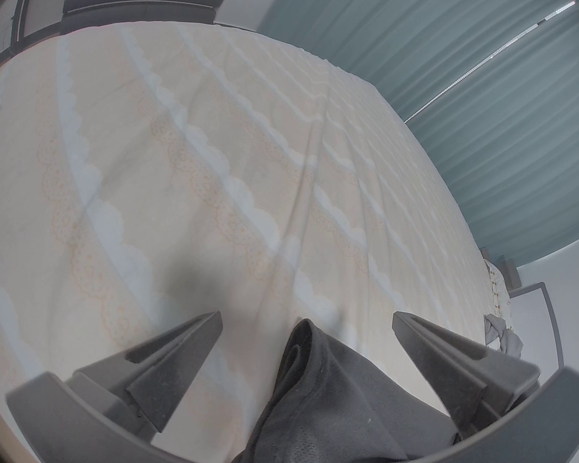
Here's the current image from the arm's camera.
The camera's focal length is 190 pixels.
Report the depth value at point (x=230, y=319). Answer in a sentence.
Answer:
Along the camera's viewing axis, point (x=230, y=319) is 9.1 centimetres out.
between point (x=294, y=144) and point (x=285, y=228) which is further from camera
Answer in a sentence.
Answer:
Of point (x=294, y=144) and point (x=285, y=228), the more remote from the camera is point (x=294, y=144).
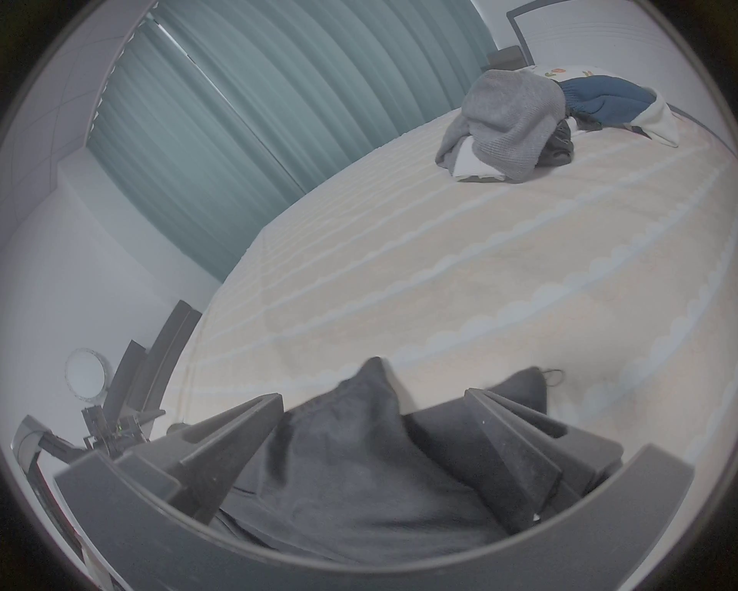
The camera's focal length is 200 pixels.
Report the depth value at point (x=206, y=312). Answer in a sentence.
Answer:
Along the camera's viewing axis, point (x=206, y=312) is 75.4 centimetres out.
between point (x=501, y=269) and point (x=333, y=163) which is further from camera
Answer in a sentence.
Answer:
Of point (x=501, y=269) and point (x=333, y=163), the more remote from the camera is point (x=333, y=163).
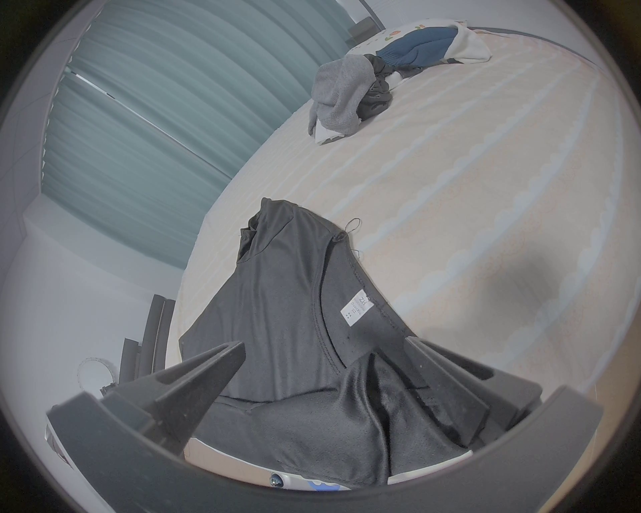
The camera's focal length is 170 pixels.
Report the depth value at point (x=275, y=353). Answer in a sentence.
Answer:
Along the camera's viewing axis, point (x=275, y=353) is 19.5 centimetres out.
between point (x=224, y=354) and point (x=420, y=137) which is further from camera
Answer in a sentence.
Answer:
Of point (x=224, y=354) and point (x=420, y=137), the more remote from the camera is point (x=420, y=137).
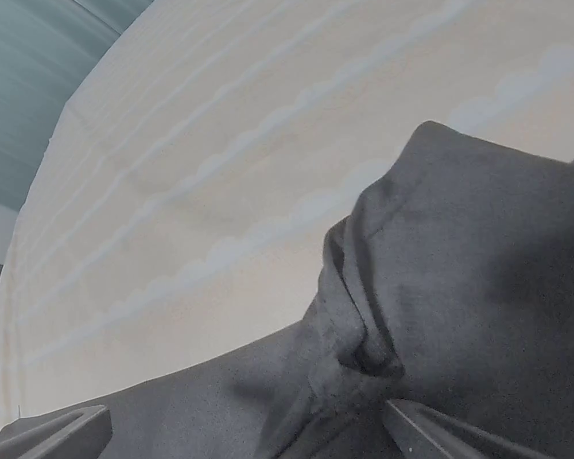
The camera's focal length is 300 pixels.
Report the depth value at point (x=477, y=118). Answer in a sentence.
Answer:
Along the camera's viewing axis, point (x=477, y=118) is 12.3 centimetres out.
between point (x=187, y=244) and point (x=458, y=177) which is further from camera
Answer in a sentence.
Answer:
Of point (x=187, y=244) and point (x=458, y=177), the more remote from the camera is point (x=187, y=244).
